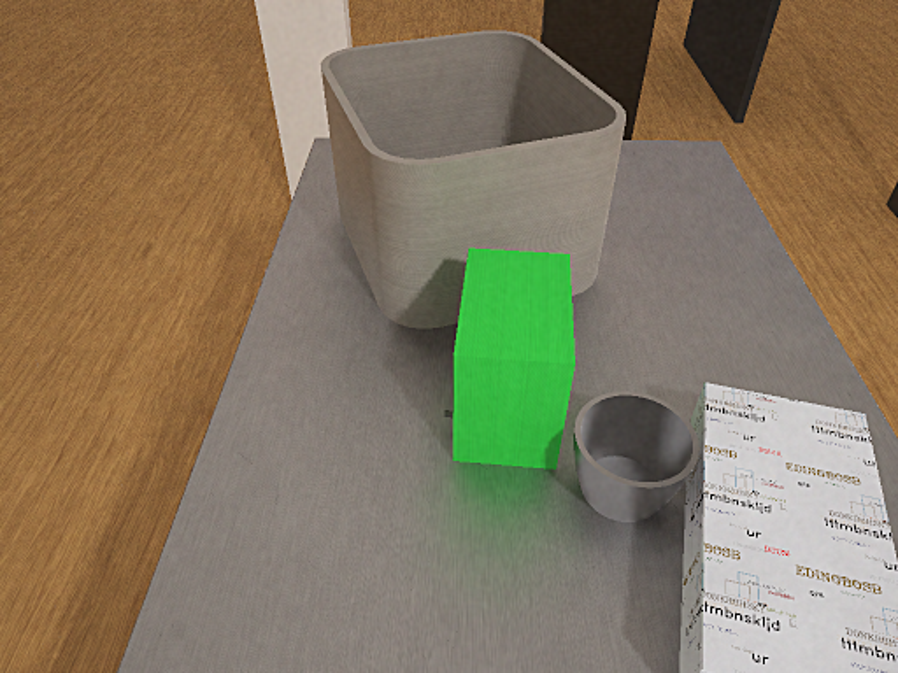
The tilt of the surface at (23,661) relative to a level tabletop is 0°.
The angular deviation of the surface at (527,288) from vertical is 90°.
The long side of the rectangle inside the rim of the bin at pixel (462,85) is 23 cm.
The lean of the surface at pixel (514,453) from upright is 0°.
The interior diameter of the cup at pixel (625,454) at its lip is 7 cm.
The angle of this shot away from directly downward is 47°.
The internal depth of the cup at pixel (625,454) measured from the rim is 5 cm.
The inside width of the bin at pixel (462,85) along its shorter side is 20 cm.
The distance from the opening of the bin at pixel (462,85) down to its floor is 15 cm.
